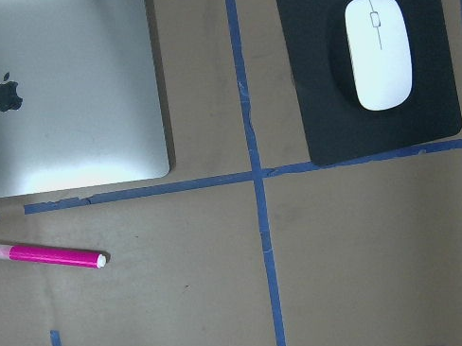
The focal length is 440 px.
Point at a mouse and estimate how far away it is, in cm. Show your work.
Pixel: (377, 31)
Endpoints: (351, 56), (409, 47)
Apparent size = sqrt((409 - 351)**2 + (56 - 47)**2) = 59 px
Physical size ~ 5.8 cm
Distance = focal length * physical size / apparent size = 440 * 5.8 / 59 = 43.3 cm
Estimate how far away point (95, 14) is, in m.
0.432
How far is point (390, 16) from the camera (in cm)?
42.7
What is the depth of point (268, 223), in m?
0.472
